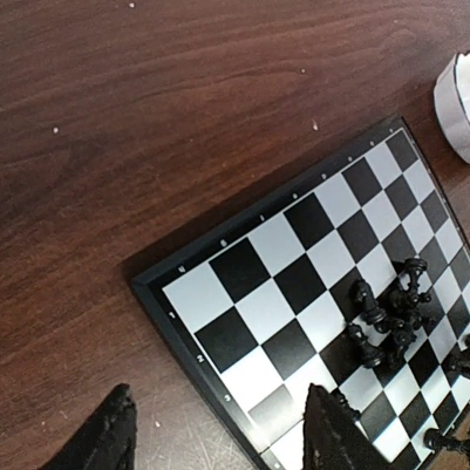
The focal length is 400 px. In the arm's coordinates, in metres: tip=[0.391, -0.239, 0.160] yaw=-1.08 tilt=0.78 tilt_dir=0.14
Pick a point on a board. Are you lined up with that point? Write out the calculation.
Board: pixel (251, 306)
Where the gripper would land if it went straight down: (142, 353)
Offset right in the picture ≈ 0.066 m
Offset up in the picture ≈ 0.030 m
Picture right, in the arm's axes = (cos(yaw), sin(yaw)) = (cos(-1.08), sin(-1.08)) = (0.471, -0.882)
Picture up, in the arm's axes = (-sin(yaw), cos(yaw)) = (0.882, 0.471)
Move = offset right · picture right + offset up · picture up = 0.066 · (0.471, -0.882) + 0.030 · (0.882, 0.471) = (0.058, -0.044) m
Target = tip + move = (0.391, -0.239) + (0.058, -0.044) = (0.449, -0.283) m
Distance to move = √(0.058² + (-0.044)²) = 0.073 m
Lined up (within 0.02 m)? 0.073 ≥ 0.02, so no
